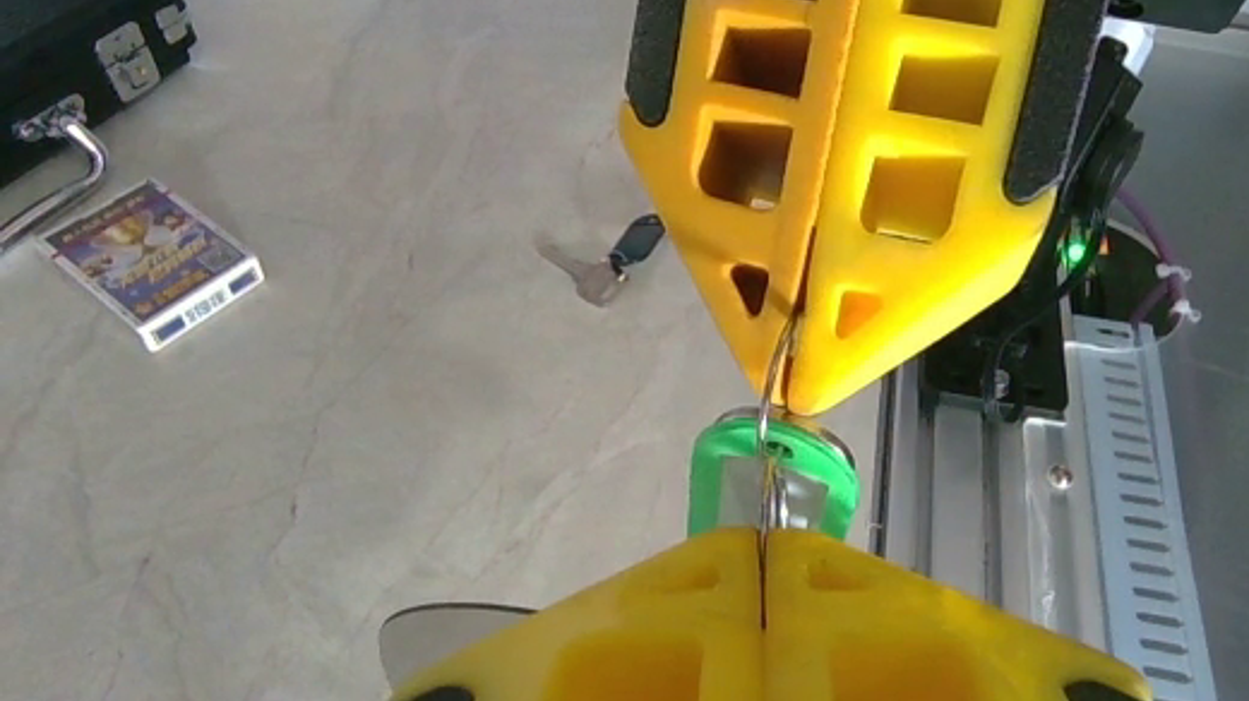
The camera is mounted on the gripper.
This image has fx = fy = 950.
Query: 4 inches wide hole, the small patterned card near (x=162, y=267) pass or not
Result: Yep
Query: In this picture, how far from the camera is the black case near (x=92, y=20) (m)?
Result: 0.501 metres
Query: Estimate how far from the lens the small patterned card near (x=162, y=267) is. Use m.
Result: 0.444 metres
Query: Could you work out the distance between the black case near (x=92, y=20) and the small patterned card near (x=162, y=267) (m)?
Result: 0.160 metres
